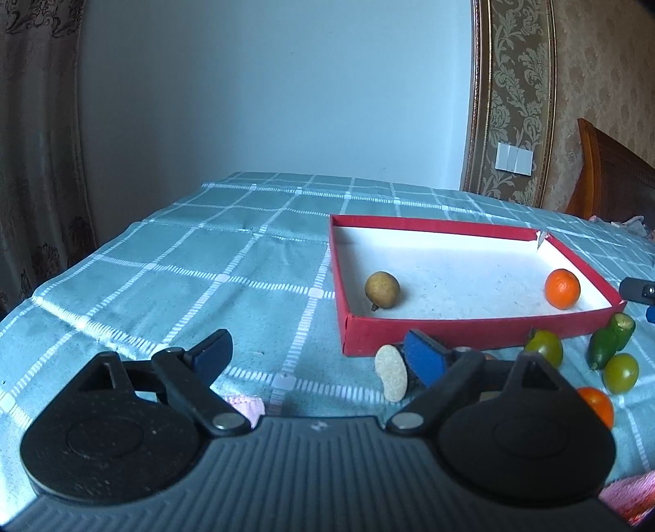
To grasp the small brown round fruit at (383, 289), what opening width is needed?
I'd say 1.1 in.
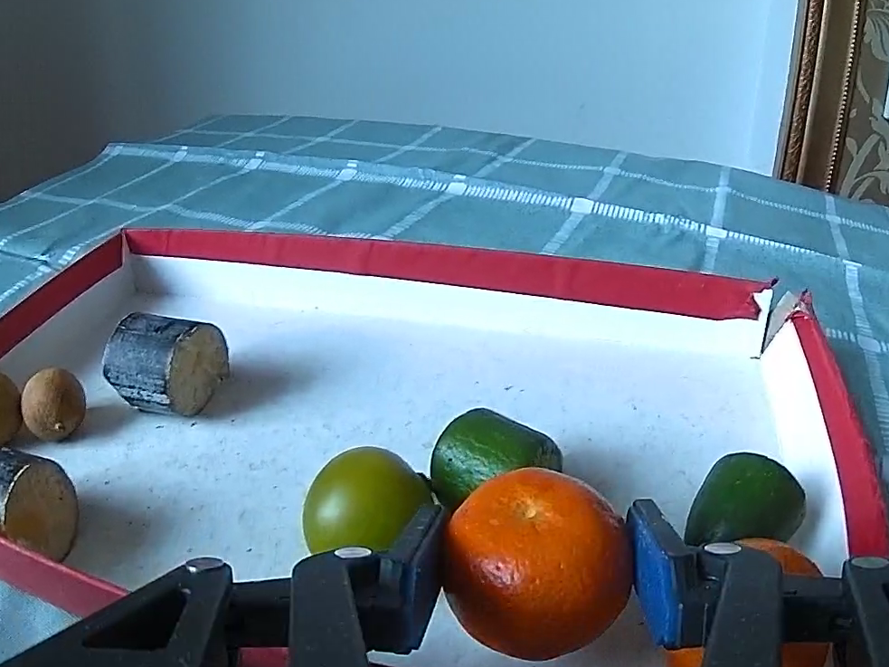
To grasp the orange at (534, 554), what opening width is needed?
I'd say 1.3 in.
